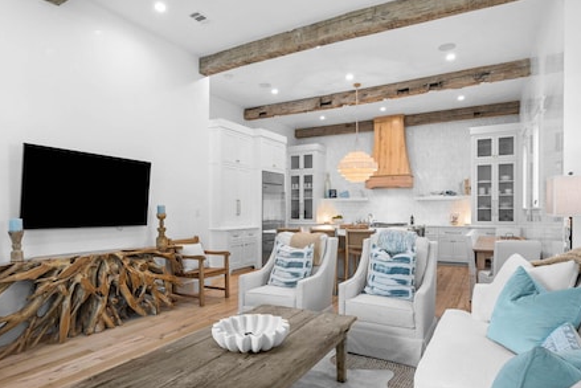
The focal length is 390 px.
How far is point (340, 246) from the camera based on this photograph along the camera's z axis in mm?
5630

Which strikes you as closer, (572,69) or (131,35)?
(572,69)

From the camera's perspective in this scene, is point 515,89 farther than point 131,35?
Yes

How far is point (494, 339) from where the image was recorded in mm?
1902

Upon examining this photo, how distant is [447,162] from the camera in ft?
25.3

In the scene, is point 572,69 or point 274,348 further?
point 572,69

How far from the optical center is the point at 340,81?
615 centimetres

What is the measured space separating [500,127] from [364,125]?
266cm

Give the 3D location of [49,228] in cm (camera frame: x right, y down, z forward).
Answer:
(-215, 31, 349)

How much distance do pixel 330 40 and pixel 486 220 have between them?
463 cm

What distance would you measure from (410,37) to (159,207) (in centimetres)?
349

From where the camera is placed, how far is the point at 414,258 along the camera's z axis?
3.04 m

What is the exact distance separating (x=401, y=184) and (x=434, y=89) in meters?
2.40

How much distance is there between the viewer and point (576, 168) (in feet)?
9.87

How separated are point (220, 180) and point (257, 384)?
458cm

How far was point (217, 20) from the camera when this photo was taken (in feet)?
14.3

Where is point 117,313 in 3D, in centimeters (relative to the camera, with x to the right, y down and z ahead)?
(-163, 113, 362)

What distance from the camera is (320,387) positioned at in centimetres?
227

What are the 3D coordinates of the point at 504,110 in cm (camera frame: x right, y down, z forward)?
(383, -147, 704)

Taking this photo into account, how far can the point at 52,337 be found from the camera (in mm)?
3219

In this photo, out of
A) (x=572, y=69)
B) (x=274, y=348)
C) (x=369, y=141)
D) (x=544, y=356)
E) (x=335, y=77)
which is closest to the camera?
(x=544, y=356)

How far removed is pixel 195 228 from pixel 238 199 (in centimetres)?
131

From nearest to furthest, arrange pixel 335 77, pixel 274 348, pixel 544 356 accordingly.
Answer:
pixel 544 356 → pixel 274 348 → pixel 335 77
